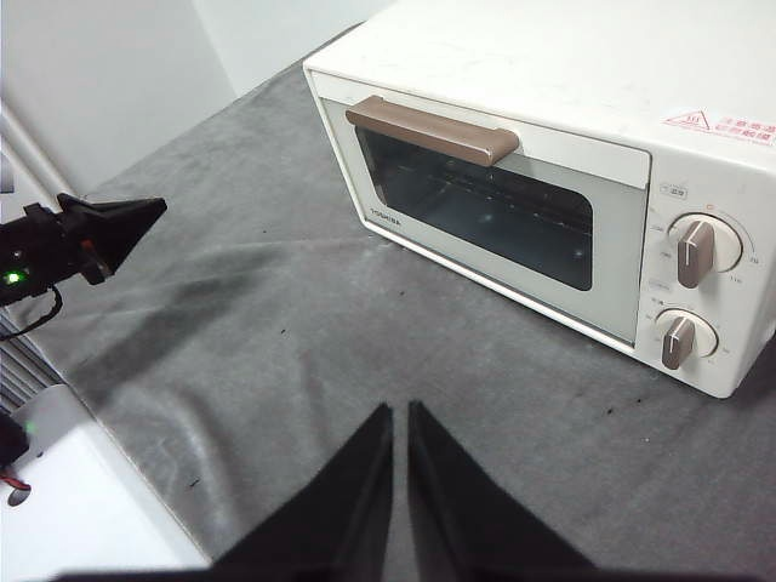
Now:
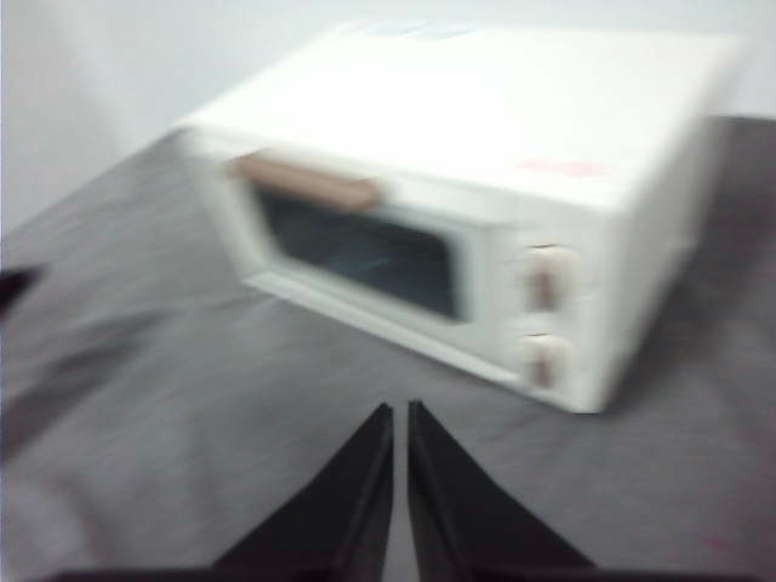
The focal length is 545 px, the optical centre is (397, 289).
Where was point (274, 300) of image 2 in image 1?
[388, 245]
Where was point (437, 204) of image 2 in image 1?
[580, 161]
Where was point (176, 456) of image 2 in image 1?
[290, 387]
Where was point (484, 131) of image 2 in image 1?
[641, 82]
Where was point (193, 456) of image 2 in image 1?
[305, 389]
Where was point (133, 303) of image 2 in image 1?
[252, 239]
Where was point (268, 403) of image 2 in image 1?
[376, 347]
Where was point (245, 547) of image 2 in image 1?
on the gripper
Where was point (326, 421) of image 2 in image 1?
[432, 371]
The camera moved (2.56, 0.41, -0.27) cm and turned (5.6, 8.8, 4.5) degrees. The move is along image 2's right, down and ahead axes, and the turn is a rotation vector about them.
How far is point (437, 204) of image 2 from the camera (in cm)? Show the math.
Match in image 1: (580, 161)
Lens distortion: small
Without the rotation = (580, 161) rotated by (-5.6, -8.8, -4.5) degrees = (480, 210)
Parallax in x = 480 - 437 = 43 px
Pixels from centre = 480 - 397 = 83 px
Depth = (focal length * move right - pixels from centre * move ahead) / parallax = (545 * 2.56 - 83 * (-0.27)) / 43 = (1395.2 - (-22.41)) / 43 = 1417.61 / 43 = 33.0 cm
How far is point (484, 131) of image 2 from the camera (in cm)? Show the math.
Match in image 1: (641, 82)
Lens distortion: small
Without the rotation = (641, 82) rotated by (-5.6, -8.8, -4.5) degrees = (527, 136)
Parallax in x = 527 - 484 = 43 px
Pixels from centre = 527 - 397 = 130 px
Depth = (focal length * move right - pixels from centre * move ahead) / parallax = (545 * 2.56 - 130 * (-0.27)) / 43 = (1395.2 - (-35.1)) / 43 = 1430.3 / 43 = 33.3 cm
